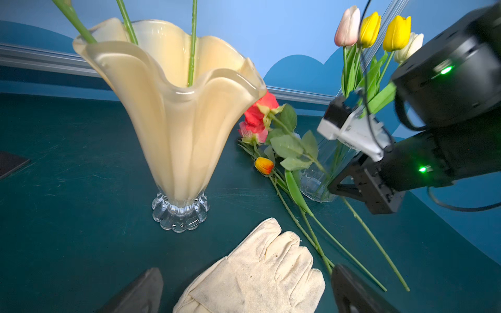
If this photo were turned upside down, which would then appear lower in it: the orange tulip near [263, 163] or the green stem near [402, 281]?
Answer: The orange tulip
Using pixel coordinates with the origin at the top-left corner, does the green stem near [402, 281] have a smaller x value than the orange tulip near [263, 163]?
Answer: No
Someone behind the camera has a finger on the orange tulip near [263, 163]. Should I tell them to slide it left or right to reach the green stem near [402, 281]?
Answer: Right
